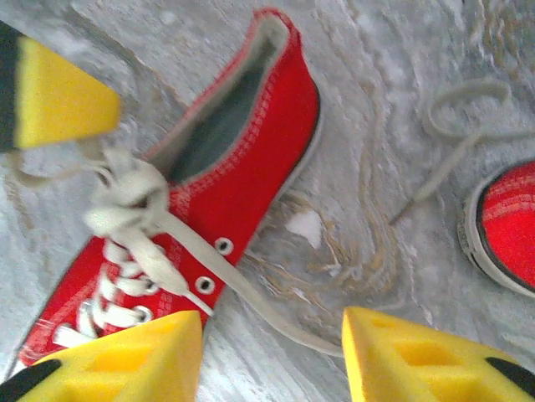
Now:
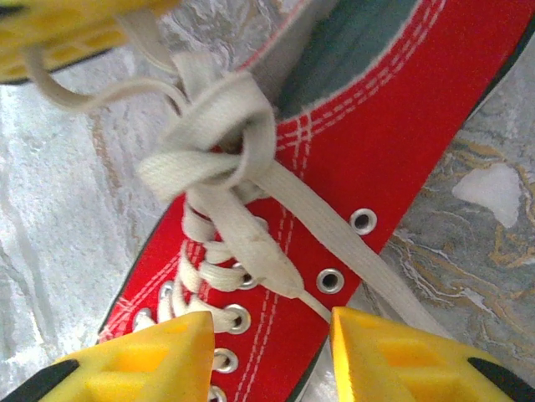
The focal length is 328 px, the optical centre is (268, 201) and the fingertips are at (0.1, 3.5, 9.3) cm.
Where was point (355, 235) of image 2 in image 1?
[220, 255]
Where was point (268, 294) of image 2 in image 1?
[165, 295]
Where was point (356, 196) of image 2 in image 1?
[218, 231]
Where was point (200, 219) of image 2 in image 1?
[118, 248]
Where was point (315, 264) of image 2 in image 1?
[195, 274]
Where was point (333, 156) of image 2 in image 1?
[204, 207]
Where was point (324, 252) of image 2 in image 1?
[200, 266]
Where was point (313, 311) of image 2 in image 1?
[196, 305]
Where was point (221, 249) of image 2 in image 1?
[133, 267]
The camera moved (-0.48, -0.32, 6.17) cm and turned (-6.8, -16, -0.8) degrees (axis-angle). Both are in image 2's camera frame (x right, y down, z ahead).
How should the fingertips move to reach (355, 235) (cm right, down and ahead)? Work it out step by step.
Match in image 1: (220, 255)
Lens distortion: small
Corrected for the turn = (220, 255) rotated by (6.8, 16, 0.8) degrees = (312, 215)
Parallax in x = 312 − 355 = -43 px
Pixels from centre = 312 − 268 = 44 px
Depth = (focal length × move right − pixels from centre × move ahead) / parallax = (328 × (-0.48) − 44 × 6.17) / (-43) = (-157.44 − 271.48) / (-43) = -428.92 / (-43) = 10.0 cm
Right of the camera = (x − centre x) × depth / focal length = (355 − 268) × 10.0 / 328 = 2.7 cm
Down from the camera = (y − centre y) × depth / focal length = (235 − 201) × 10.0 / 328 = 1.0 cm
Offset = (right, down, depth) − fingertips = (2.7, 1.0, 10.0) − (0.1, 3.5, 9.3) = (2.6, -2.5, 0.7) cm
Is that point where the fingertips would close? no
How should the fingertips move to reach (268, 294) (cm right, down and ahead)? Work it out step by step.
Match in image 1: (165, 295)
Lens distortion: small
Corrected for the turn = (165, 295) rotated by (6.8, 16, 0.8) degrees = (260, 250)
Parallax in y = 250 − 294 = -44 px
Pixels from centre = 250 − 201 = 49 px
Depth = (focal length × move down − pixels from centre × move ahead) / parallax = (328 × (-0.32) − 49 × 6.17) / (-44) = (-104.96 − 302.33) / (-44) = -407.29 / (-44) = 9.3 cm
Right of the camera = (x − centre x) × depth / focal length = (268 − 268) × 9.3 / 328 = 0.0 cm
Down from the camera = (y − centre y) × depth / focal length = (294 − 201) × 9.3 / 328 = 2.6 cm
Offset = (right, down, depth) − fingertips = (0.0, 2.6, 9.3) − (0.1, 3.5, 9.3) = (-0.1, -0.9, 0.0) cm
Is that point where the fingertips would close? yes
